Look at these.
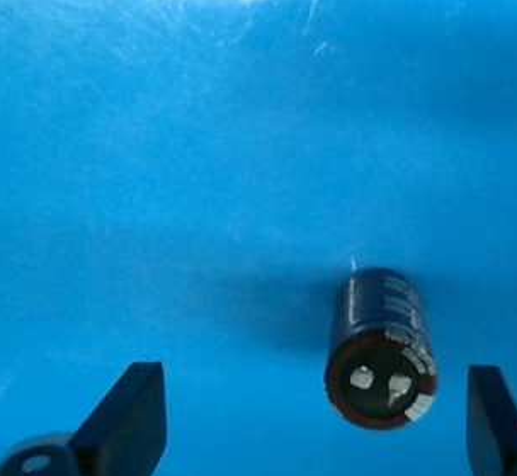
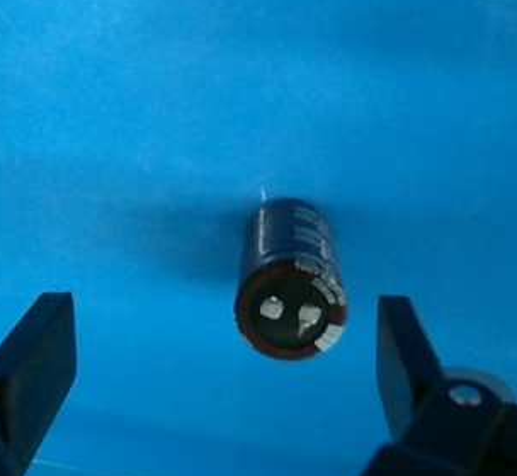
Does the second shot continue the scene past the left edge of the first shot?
no
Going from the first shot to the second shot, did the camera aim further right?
yes
